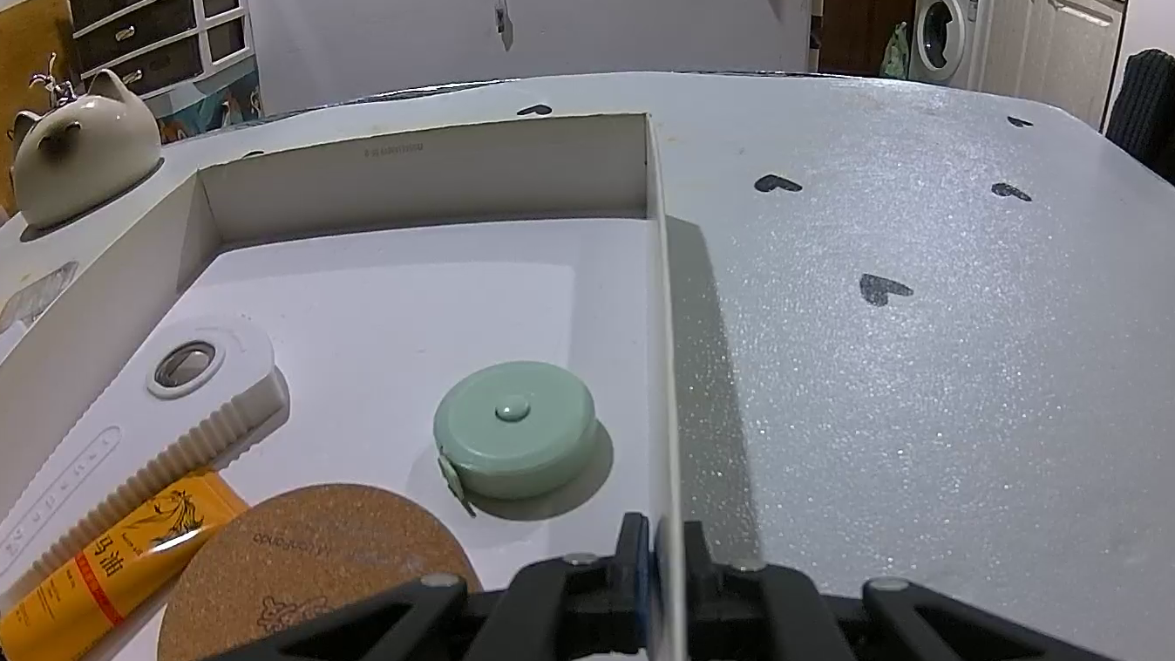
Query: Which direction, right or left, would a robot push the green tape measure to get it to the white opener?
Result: Left.
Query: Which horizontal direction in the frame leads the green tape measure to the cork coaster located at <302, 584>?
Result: Left.
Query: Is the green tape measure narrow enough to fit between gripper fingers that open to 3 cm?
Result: No.
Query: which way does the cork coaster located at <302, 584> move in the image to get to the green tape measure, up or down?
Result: Up.
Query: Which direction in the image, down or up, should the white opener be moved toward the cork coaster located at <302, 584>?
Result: Down.
